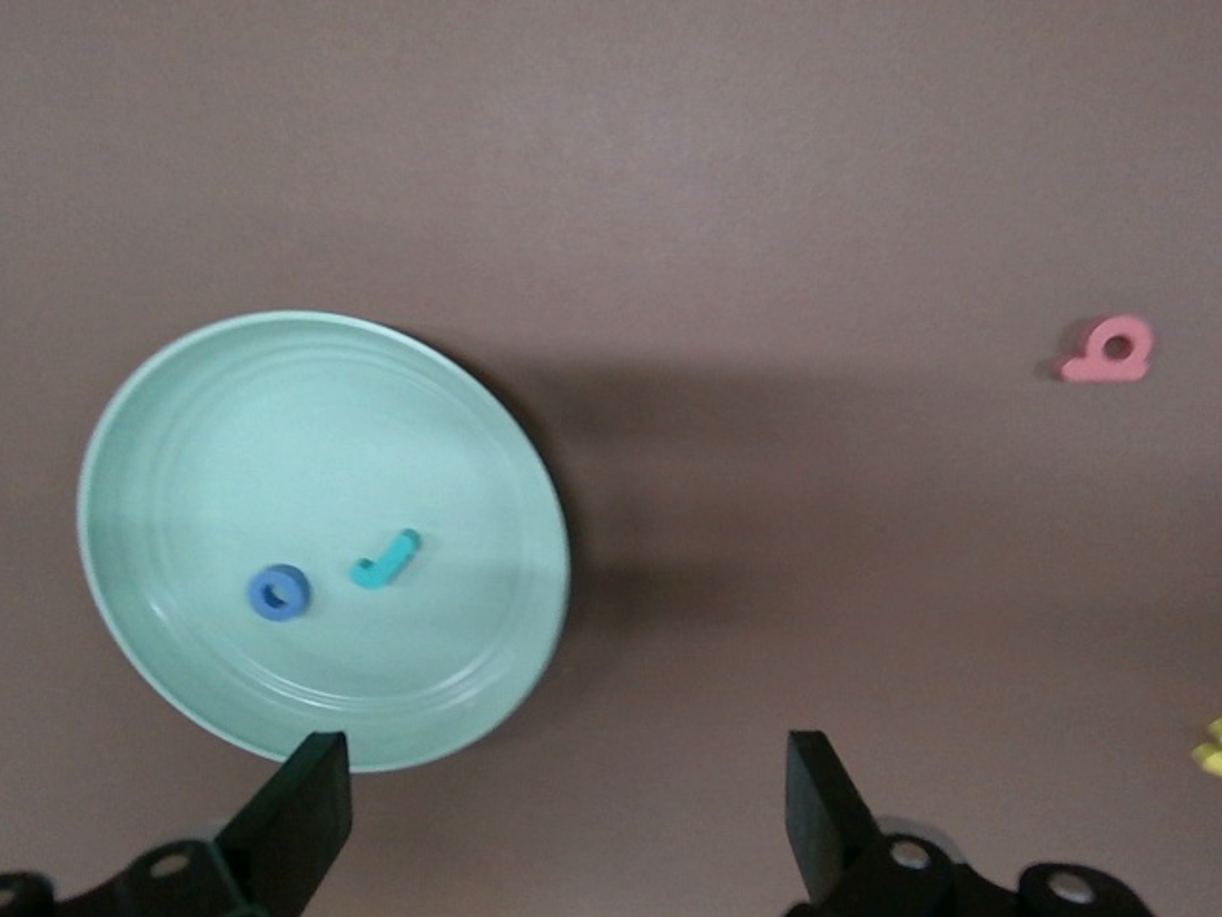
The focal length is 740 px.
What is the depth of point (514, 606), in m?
0.312
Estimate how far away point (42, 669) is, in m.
0.342
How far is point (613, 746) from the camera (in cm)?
34.6
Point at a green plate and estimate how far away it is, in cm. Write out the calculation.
Location: (230, 411)
Edge pixels: (77, 506), (569, 573)
Size in pixels = sqrt((569 - 77)**2 + (573 - 506)**2) = 497 px
Actual size ~ 19.5 cm
Depth = focal length * actual size / size in pixels = 740 * 19.5 / 497 = 29.0 cm
